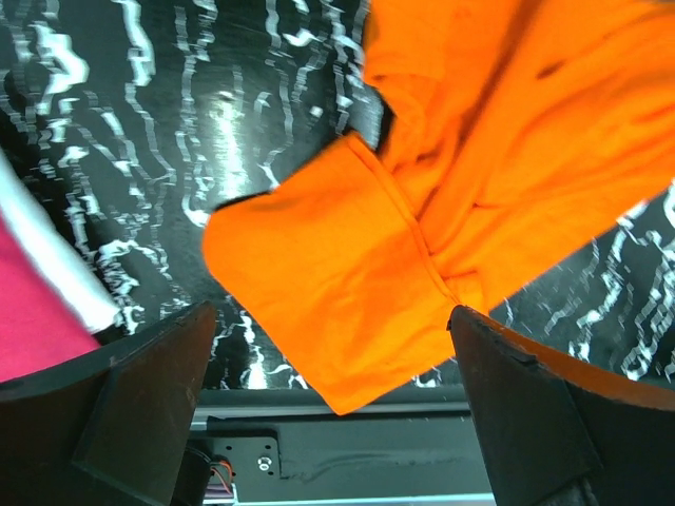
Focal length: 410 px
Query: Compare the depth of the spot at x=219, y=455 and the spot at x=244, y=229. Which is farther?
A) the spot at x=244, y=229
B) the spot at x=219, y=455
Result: B
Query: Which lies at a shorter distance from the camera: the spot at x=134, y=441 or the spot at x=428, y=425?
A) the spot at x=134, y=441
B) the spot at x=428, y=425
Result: A
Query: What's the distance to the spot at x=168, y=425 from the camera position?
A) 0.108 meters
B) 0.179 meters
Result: A
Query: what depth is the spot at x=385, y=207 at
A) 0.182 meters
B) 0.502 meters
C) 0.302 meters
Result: C
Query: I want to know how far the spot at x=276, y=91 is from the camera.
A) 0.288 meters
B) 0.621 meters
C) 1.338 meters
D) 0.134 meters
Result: A
